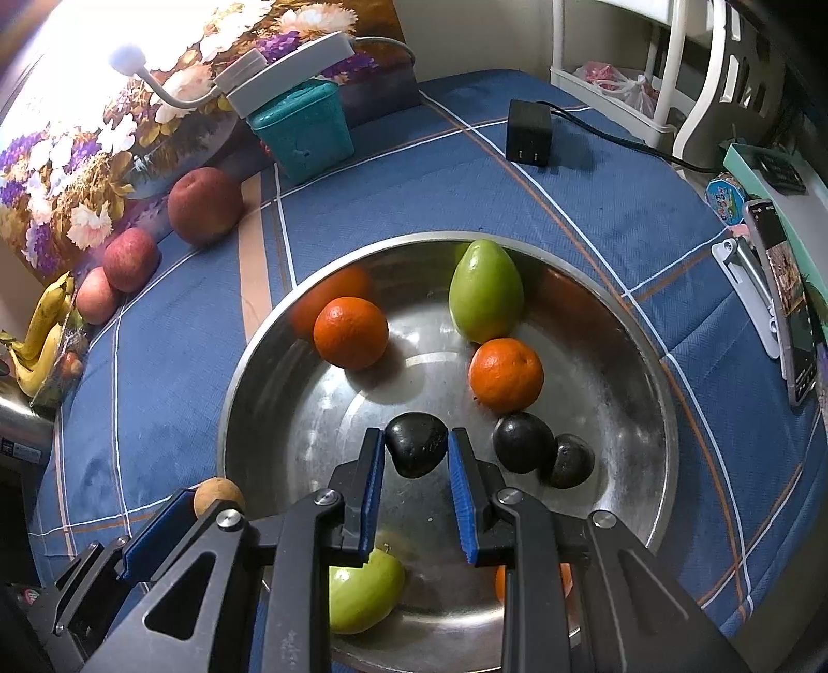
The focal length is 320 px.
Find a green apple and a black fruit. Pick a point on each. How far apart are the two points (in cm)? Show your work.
Green apple: pixel (363, 590), depth ≈ 10.6 cm
Black fruit: pixel (416, 450), depth ≈ 11.4 cm
Offset in the image plane ≈ 6.7 cm
Depth offset = 11.4 - 10.6 = 0.8 cm
Distance = sqrt(offset in the image plane^2 + depth offset^2) = sqrt(6.7^2 + 0.8^2) = 6.7 cm
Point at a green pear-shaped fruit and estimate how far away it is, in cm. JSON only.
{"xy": [486, 298], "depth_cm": 14.3}
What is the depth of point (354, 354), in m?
0.160
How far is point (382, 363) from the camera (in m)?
0.180
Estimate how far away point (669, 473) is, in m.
0.102
